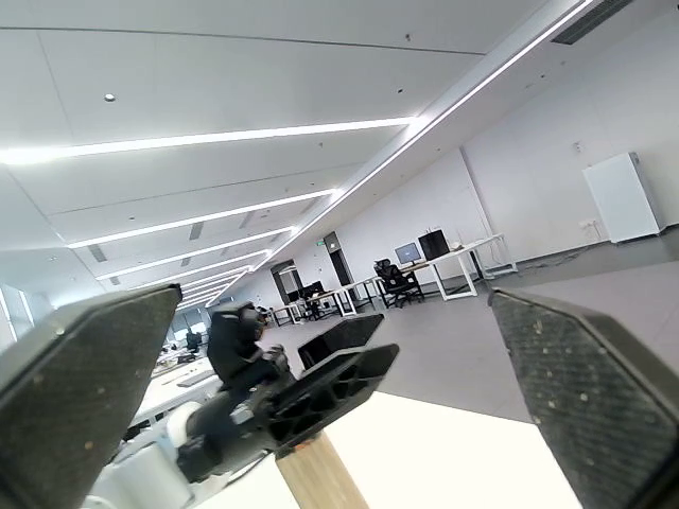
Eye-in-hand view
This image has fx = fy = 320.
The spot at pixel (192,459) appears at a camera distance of 7.6 inches.
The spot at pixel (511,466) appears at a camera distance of 16.6 inches.
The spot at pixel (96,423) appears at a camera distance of 2.4 inches.
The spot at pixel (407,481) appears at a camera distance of 18.3 inches.
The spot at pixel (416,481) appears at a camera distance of 18.1 inches.
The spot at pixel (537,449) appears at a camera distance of 17.1 inches.
